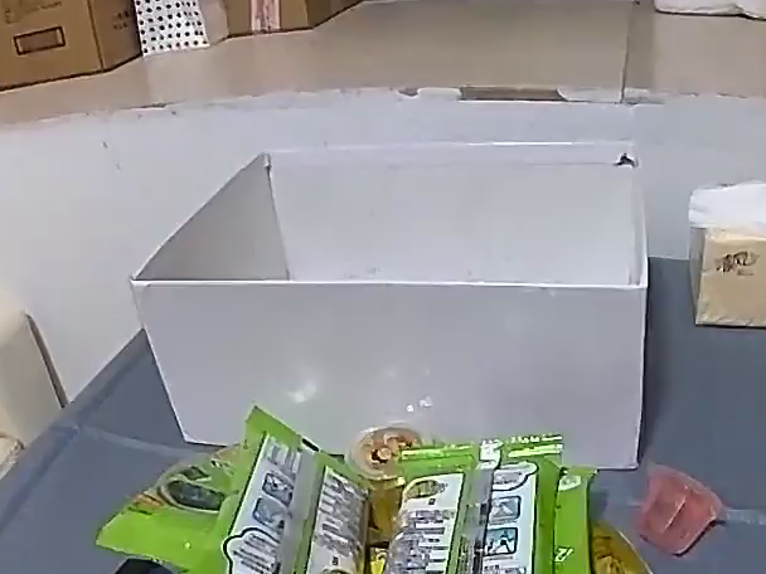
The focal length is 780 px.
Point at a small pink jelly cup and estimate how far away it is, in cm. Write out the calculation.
Pixel: (678, 504)
Edges: (653, 544), (693, 477)
Apparent size = √((693 - 653)² + (544 - 477)²) = 78 px
True size ≈ 3.9 cm
Distance from the camera = focal length × true size / apparent size = 780 × 3.9 / 78 = 39.0 cm
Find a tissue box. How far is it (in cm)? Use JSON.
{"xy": [748, 282], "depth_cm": 51.8}
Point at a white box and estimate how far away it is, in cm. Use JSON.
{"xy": [440, 287], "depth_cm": 37.6}
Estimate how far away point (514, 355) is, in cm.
39.3
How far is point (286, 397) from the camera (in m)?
0.43
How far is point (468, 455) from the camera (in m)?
0.37
